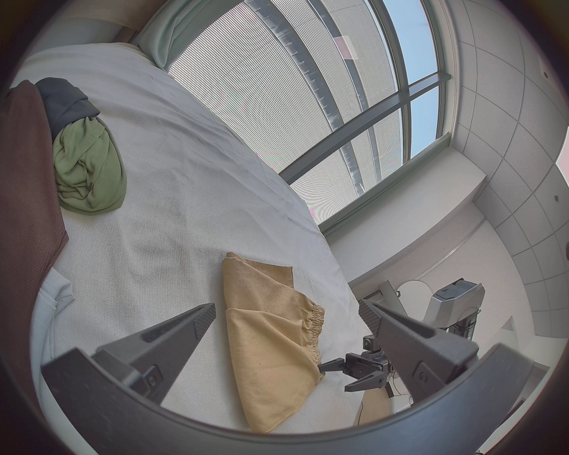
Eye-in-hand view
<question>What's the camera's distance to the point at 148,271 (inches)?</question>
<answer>5.3</answer>
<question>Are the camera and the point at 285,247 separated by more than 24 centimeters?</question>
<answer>yes</answer>
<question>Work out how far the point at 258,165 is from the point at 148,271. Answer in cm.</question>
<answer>88.3</answer>
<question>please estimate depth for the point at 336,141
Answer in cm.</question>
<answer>127.3</answer>
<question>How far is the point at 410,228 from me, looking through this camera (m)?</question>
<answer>1.644</answer>
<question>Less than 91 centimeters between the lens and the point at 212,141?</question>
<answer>yes</answer>
